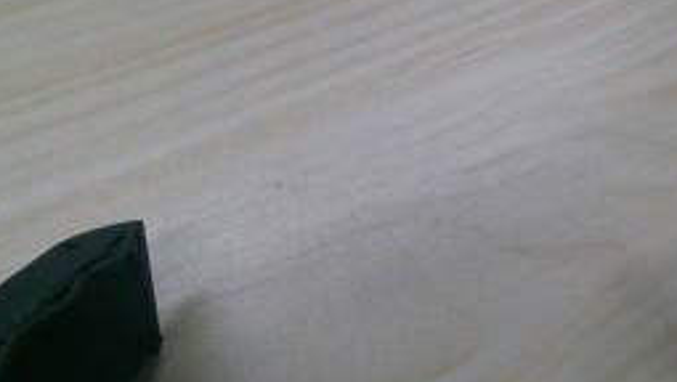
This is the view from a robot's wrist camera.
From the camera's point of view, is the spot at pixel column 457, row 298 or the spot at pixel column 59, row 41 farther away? The spot at pixel column 59, row 41
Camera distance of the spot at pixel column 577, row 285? Roughly 0.10 metres
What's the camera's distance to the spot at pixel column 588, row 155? Roughly 0.11 metres
